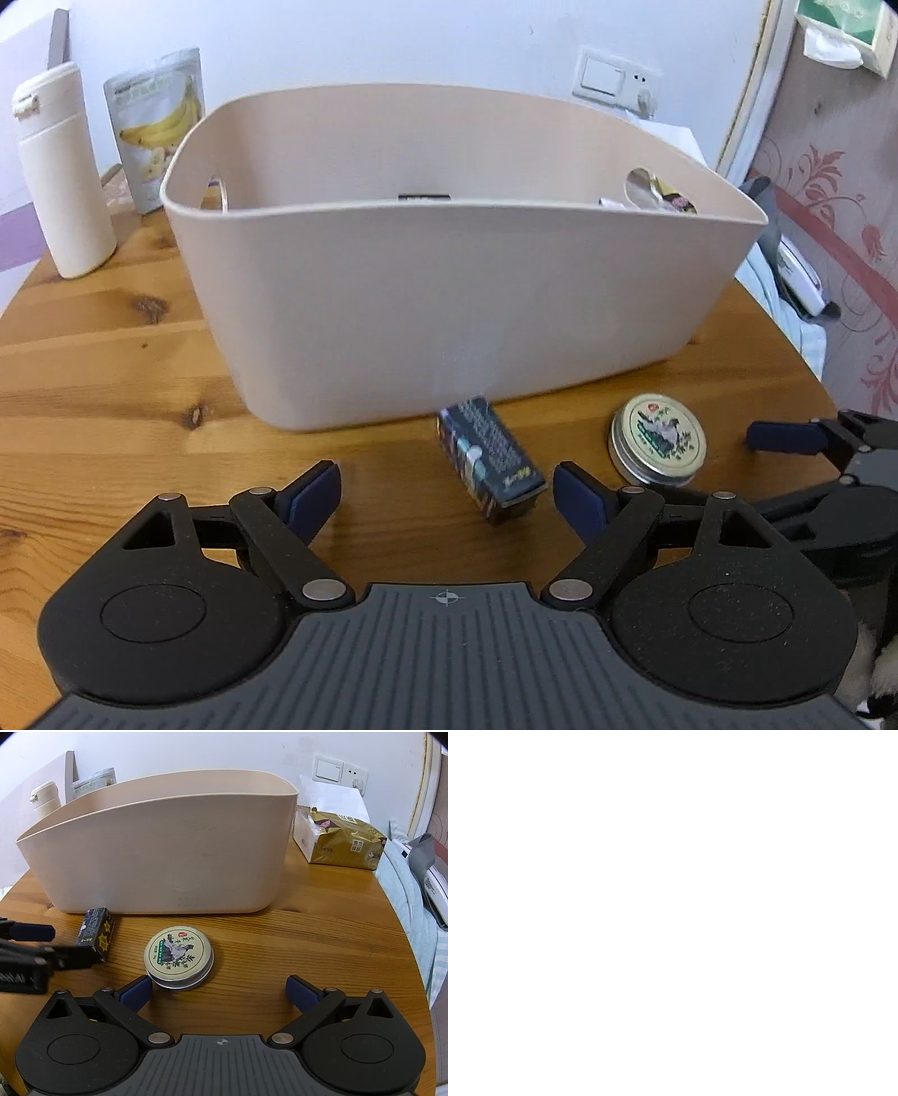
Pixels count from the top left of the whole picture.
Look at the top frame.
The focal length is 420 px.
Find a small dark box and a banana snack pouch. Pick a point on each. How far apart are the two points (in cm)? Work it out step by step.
Small dark box: pixel (489, 460), depth ~ 16.4 cm
Banana snack pouch: pixel (160, 124), depth ~ 28.0 cm
Offset in the image plane ~ 39.8 cm
Depth offset = 28.0 - 16.4 = 11.6 cm
Straight-line distance = sqrt(offset in the image plane**2 + depth offset**2) = sqrt(39.8**2 + 11.6**2) = 41.5 cm
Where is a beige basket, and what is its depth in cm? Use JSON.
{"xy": [449, 303], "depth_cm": 13.3}
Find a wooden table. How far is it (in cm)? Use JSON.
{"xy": [113, 394], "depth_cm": 18.2}
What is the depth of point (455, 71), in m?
0.49
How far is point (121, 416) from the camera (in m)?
0.17
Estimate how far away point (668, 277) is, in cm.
16.4
